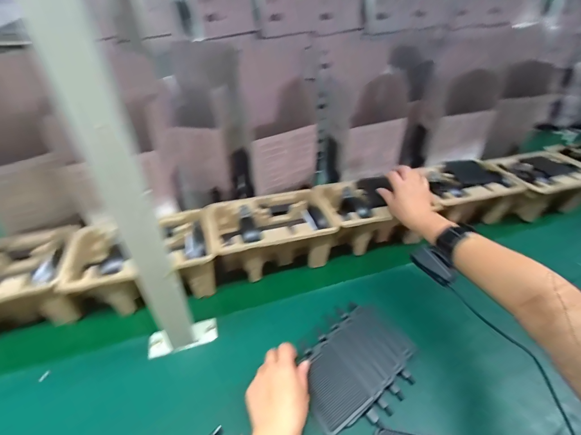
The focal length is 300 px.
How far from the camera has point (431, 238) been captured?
1.637ft

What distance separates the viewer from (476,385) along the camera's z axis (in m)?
0.46

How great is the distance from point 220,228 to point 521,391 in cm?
53.5

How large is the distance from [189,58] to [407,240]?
630mm

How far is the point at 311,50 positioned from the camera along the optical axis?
817 mm

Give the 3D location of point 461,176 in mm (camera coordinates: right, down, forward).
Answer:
(426, -103, 745)

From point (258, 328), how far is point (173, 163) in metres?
0.38

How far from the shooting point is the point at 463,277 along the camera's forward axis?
0.46 m

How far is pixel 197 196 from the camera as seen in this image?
29.76 inches

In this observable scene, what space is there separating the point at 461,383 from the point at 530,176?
0.54 metres

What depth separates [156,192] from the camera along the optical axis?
0.54 m

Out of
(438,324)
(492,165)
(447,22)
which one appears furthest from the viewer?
(447,22)

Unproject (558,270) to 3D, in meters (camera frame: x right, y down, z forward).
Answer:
(0.700, 0.137, 0.779)

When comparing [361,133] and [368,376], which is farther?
[361,133]

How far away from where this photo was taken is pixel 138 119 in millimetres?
484

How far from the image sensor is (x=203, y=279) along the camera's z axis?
0.54 meters

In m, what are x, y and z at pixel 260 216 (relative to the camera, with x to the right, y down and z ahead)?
(-0.060, -0.001, 0.603)

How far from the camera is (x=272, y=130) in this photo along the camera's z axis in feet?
2.23

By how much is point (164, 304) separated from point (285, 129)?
0.47 meters

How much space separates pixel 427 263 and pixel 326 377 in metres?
0.24

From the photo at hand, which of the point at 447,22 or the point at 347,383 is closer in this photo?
the point at 347,383

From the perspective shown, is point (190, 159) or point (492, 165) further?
point (492, 165)

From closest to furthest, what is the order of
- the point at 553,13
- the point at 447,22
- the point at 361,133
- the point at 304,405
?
the point at 304,405 < the point at 361,133 < the point at 447,22 < the point at 553,13
